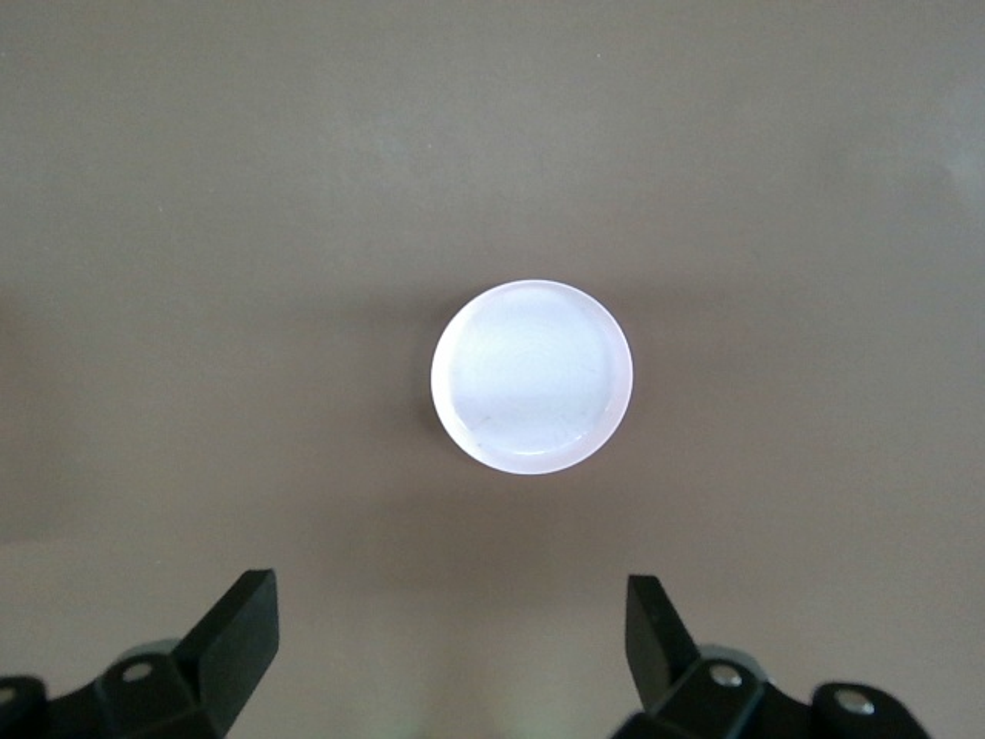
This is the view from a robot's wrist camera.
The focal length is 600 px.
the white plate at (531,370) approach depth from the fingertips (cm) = 40.1
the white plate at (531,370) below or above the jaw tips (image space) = above
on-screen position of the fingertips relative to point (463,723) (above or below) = above
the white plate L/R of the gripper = right
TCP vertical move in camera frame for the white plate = up
